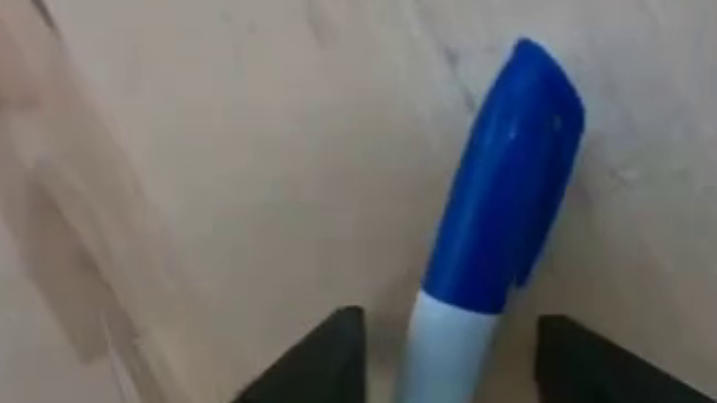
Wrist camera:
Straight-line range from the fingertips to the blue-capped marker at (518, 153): 3 cm.
